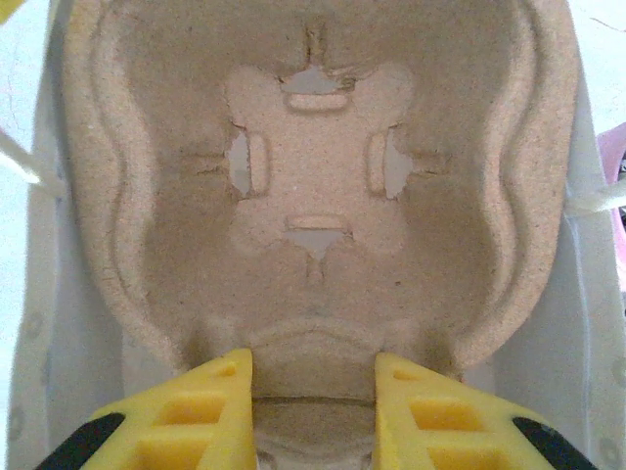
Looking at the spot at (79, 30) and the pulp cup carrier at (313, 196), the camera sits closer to the spot at (79, 30).
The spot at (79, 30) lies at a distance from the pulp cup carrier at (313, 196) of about 7.2 centimeters.
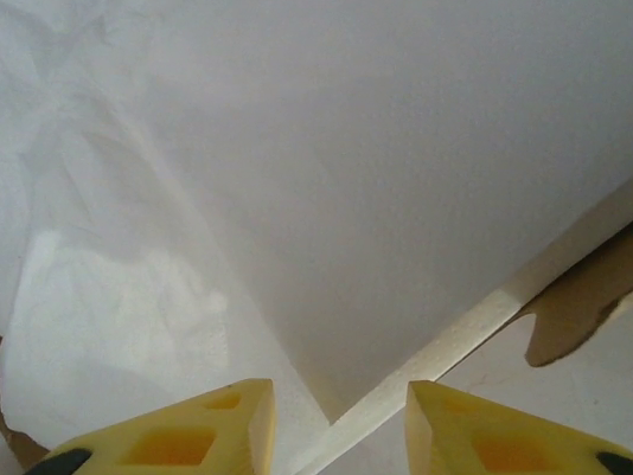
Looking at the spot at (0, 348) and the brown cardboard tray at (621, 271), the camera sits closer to the brown cardboard tray at (621, 271).
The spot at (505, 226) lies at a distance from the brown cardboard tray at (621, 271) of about 1.7 centimeters.
